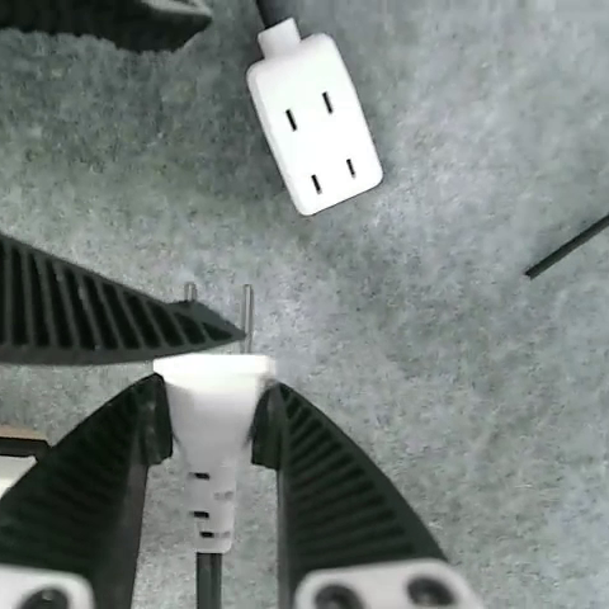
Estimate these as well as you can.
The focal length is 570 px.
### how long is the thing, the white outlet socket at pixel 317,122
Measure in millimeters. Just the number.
56

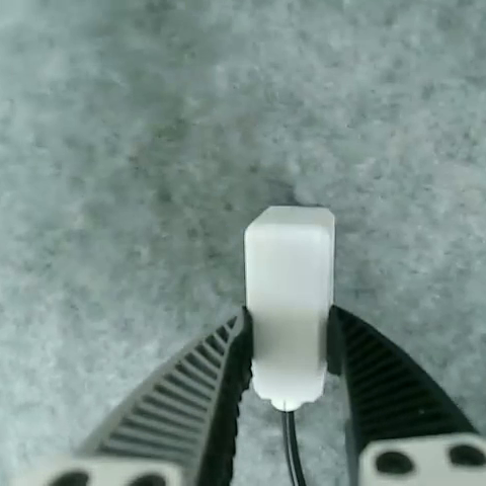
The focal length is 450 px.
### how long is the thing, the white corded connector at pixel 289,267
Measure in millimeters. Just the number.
57

